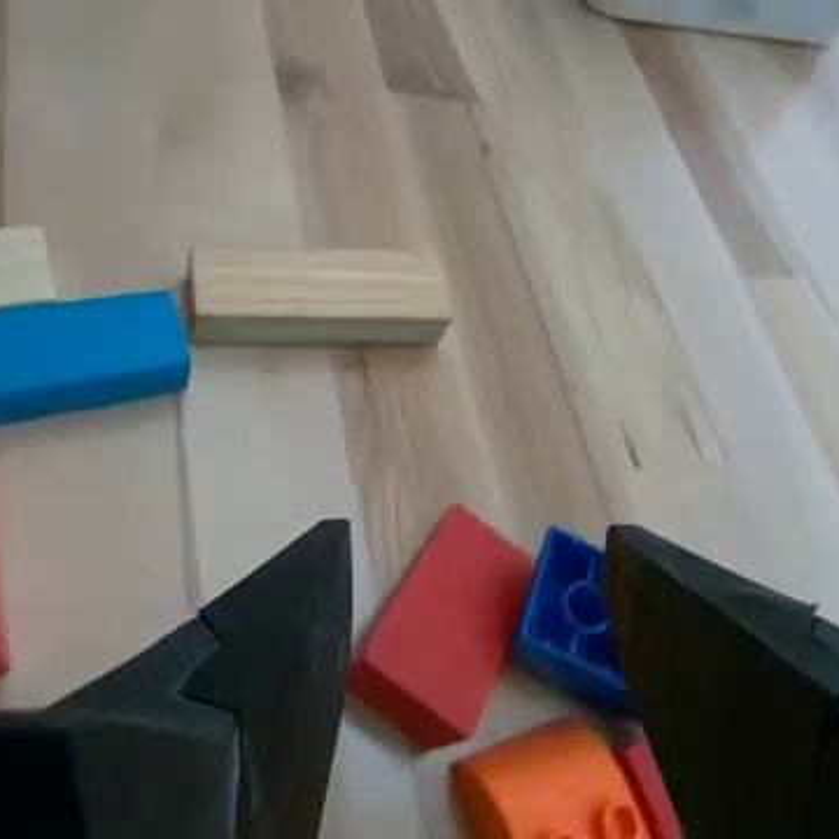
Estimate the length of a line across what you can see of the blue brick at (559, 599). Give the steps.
True size ≈ 4.3 cm
Edges: (547, 533), (579, 700)
Apparent size = √((579 - 547)² + (700 - 533)²) = 170 px
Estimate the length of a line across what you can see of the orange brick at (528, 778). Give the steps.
True size ≈ 4.0 cm
Edges: (453, 778), (628, 778)
Apparent size = 628 - 453 = 175 px
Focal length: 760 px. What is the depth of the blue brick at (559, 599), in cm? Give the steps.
Distance from the camera = focal length × true size / apparent size = 760 × 4.3 / 170 = 19.2 cm
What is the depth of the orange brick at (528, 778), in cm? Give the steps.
Distance from the camera = focal length × true size / apparent size = 760 × 4.0 / 175 = 17.4 cm
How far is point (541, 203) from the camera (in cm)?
28.6
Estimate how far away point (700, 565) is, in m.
0.089
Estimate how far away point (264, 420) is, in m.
0.209
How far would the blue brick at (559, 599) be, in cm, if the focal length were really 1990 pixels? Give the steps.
Distance from the camera = focal length × true size / apparent size = 1990 × 4.3 / 170 = 50.3 cm
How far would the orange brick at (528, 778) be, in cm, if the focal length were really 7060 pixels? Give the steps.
Distance from the camera = focal length × true size / apparent size = 7060 × 4.0 / 175 = 161.4 cm
